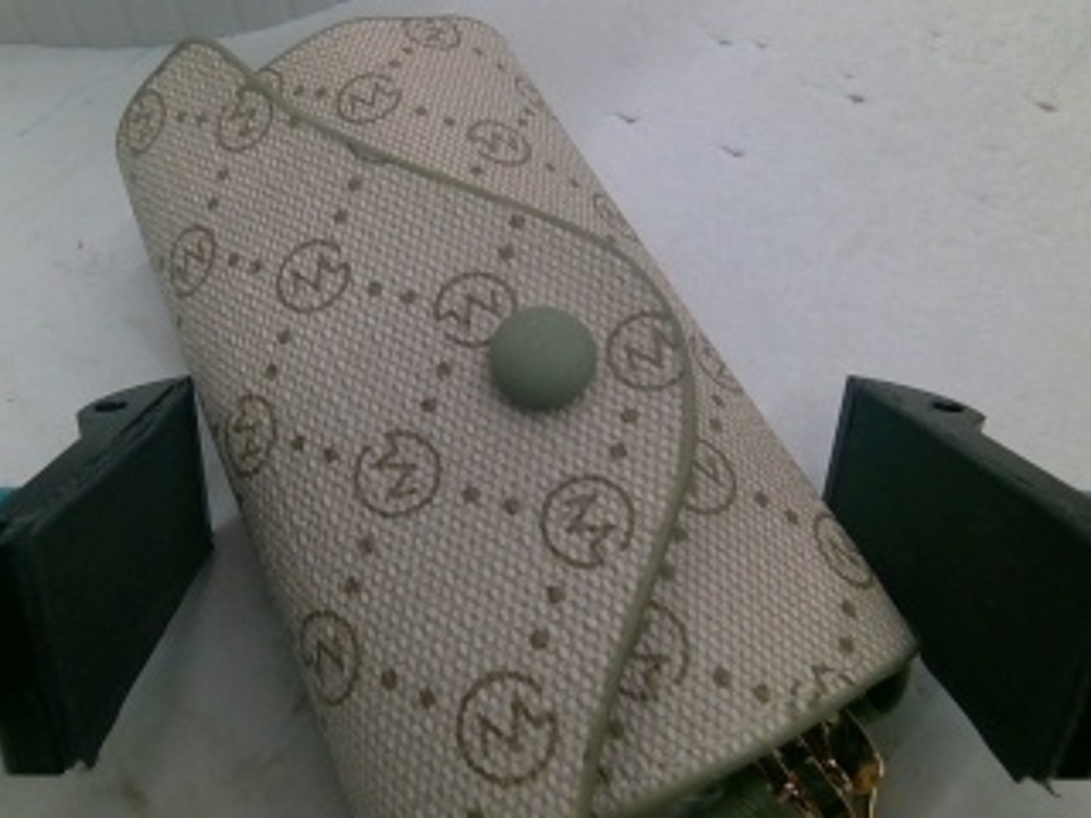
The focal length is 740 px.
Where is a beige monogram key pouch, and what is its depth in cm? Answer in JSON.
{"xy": [588, 611], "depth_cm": 6.3}
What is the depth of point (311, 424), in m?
0.075
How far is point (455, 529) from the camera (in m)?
0.068
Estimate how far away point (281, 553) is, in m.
0.074
